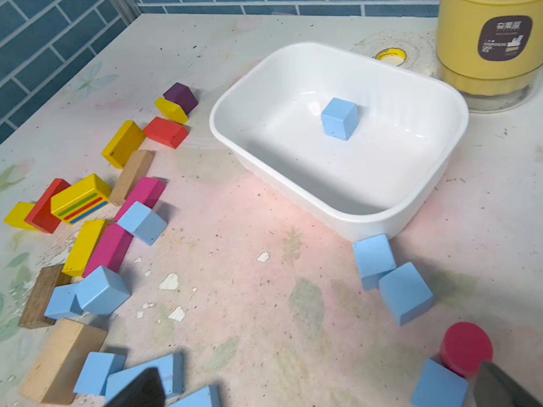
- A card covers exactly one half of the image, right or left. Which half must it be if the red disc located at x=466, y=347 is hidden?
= right
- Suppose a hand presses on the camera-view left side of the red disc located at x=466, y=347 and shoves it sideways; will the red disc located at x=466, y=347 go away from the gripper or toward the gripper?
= away from the gripper
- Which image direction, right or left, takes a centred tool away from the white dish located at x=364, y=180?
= left
